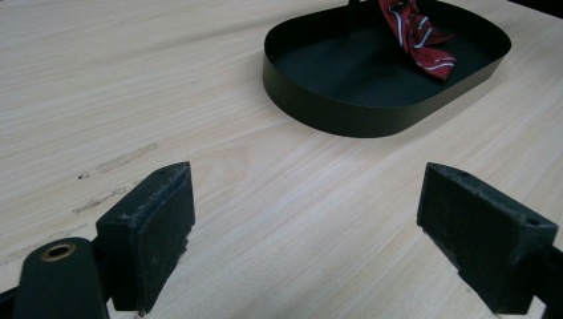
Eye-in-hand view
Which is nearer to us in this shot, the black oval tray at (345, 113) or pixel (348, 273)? Pixel (348, 273)
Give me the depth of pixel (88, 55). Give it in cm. 26.8 centimetres
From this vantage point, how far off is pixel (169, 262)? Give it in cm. 7.8 centimetres
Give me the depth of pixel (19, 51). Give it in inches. 10.3 inches
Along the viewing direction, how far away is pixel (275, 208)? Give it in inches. 7.0 inches
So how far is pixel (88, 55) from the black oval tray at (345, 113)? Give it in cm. 24.4 centimetres
